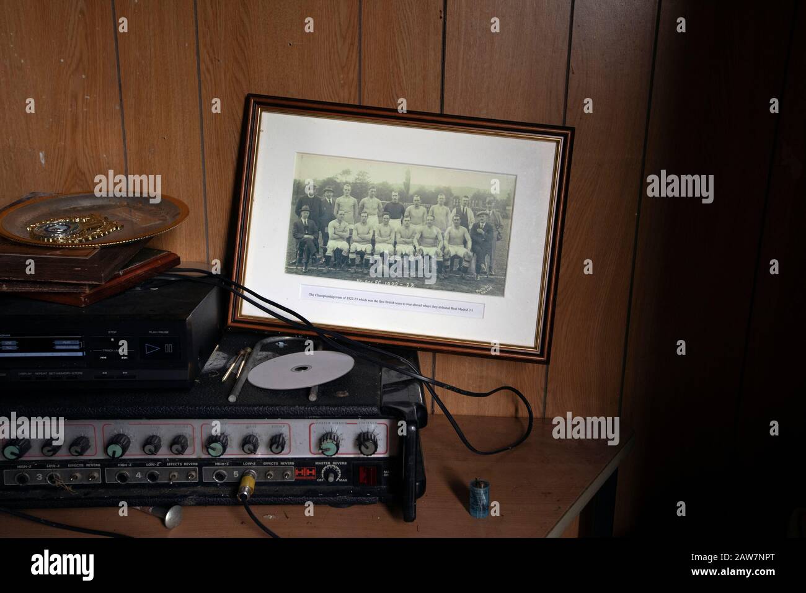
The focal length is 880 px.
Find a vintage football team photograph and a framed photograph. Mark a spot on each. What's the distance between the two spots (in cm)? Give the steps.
Vintage football team photograph: pixel (400, 224), depth ≈ 103.4 cm
Framed photograph: pixel (403, 226), depth ≈ 103.4 cm
Offset across the image ≈ 0.4 cm
Depth offset = 103.4 - 103.4 = 0.0 cm
Straight-line distance = √(offset across the image² + depth offset²) = √(0.4² + 0.0²) = 0.4 cm
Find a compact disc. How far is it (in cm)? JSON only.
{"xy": [301, 370], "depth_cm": 93.7}
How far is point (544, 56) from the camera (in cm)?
101.3
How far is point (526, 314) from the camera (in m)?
1.043
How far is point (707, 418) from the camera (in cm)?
110.6
